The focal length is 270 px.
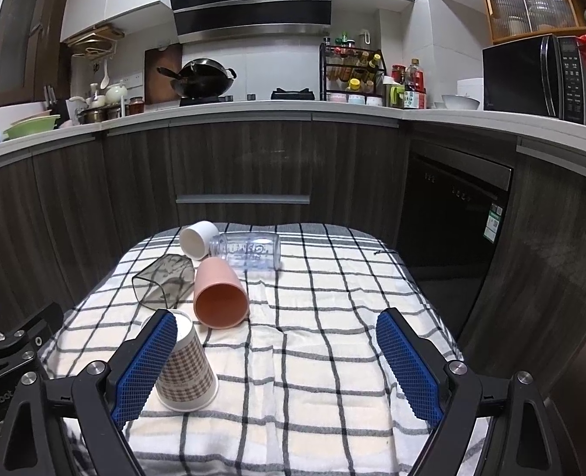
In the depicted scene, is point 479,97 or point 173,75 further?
point 173,75

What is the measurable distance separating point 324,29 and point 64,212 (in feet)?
5.334

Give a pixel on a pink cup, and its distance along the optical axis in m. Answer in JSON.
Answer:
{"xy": [219, 293], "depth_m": 0.370}

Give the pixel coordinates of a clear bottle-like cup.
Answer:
(247, 252)

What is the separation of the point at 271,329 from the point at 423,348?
0.964ft

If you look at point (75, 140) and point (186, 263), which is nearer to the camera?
point (186, 263)

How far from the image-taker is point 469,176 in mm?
591

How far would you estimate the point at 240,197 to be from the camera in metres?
1.136

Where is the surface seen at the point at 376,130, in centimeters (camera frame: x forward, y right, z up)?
(100.2, 34.4, 43.7)

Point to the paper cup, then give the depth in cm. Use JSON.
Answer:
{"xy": [184, 370], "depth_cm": 21.1}

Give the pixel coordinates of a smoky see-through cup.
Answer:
[162, 283]

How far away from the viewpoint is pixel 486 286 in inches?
20.47

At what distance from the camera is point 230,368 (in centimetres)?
28.8

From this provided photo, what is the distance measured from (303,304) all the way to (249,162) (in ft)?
2.640

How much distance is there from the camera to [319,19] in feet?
3.723

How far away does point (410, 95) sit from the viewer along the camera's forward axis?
3.171ft

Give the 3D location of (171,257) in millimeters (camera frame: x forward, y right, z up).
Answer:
(423, -204, -34)

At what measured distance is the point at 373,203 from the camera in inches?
44.69

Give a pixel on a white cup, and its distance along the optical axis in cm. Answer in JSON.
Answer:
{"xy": [197, 239], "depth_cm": 50.4}

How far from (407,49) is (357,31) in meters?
0.317

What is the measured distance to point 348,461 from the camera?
0.598 ft

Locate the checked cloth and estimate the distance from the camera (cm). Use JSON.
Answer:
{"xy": [316, 331], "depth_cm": 35.2}

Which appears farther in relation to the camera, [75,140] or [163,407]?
[75,140]
